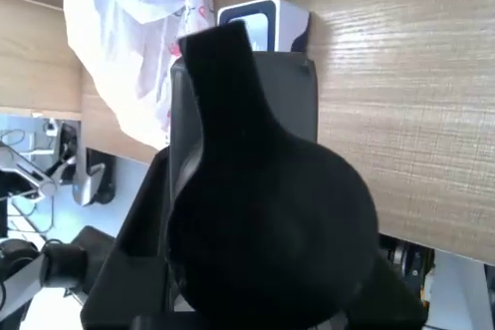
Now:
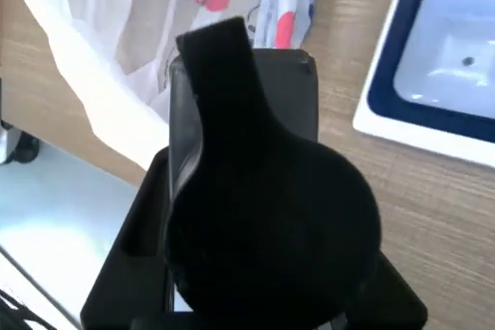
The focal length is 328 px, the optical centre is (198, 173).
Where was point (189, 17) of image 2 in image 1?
[168, 61]
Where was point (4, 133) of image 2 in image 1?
[89, 178]
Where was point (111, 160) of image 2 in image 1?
[137, 151]
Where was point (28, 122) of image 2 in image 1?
[95, 141]
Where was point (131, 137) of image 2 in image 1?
[133, 120]
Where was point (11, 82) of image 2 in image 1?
[86, 119]
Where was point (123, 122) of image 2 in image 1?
[128, 112]
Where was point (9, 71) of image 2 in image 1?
[85, 113]
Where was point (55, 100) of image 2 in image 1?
[108, 123]
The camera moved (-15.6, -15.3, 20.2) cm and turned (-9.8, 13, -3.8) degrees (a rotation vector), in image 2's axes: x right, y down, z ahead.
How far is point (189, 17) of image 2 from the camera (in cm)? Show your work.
Same point in image 1: (168, 61)
Lens distortion: small
Without the rotation = (168, 61) rotated by (9.8, -13, 3.8) degrees = (95, -19)
Parallax in x = 95 − 189 = -94 px
Pixels from centre = 95 − 198 = -103 px
Depth = (focal length × move right − pixels from centre × move ahead) / parallax = (328 × (-15.6) − (-103) × 20.2) / (-94) = (-5116.8 − (-2080.6)) / (-94) = -3036.2 / (-94) = 32.3 cm
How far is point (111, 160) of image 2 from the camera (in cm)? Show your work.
Same point in image 1: (137, 151)
Lens distortion: small
Without the rotation = (137, 151) rotated by (9.8, -13, 3.8) degrees = (56, 82)
Parallax in y = 82 − 160 = -78 px
Pixels from centre = 82 − 173 = -91 px
Depth = (focal length × move down − pixels from centre × move ahead) / parallax = (328 × (-15.3) − (-91) × 20.2) / (-78) = (-5018.4 − (-1838.2)) / (-78) = -3180.2 / (-78) = 40.8 cm
